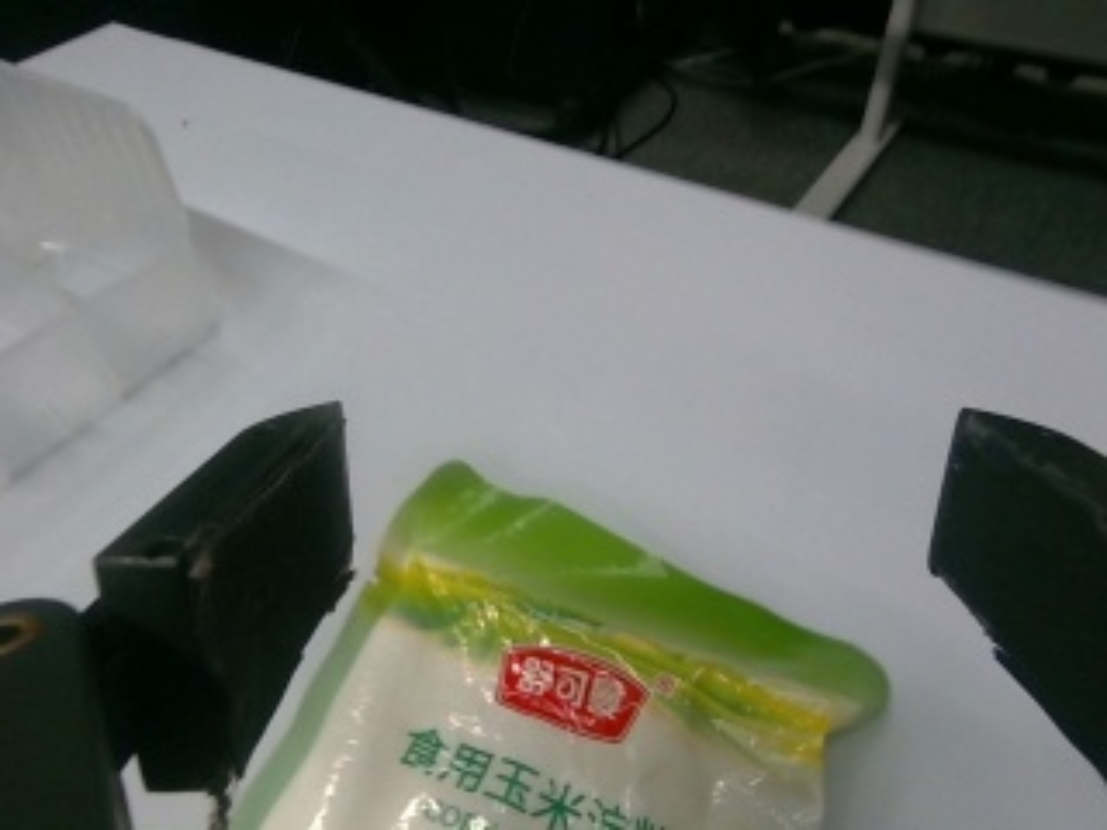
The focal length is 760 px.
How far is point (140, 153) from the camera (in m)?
0.301
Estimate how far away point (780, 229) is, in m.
0.370
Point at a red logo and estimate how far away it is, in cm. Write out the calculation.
Location: (565, 686)
Edge pixels: (502, 668), (633, 712)
Apparent size = √((633 - 502)² + (712 - 668)²) = 138 px
True size ≈ 3.8 cm
Depth = focal length · true size / apparent size = 760 · 3.8 / 138 = 20.9 cm
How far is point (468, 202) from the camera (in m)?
0.401
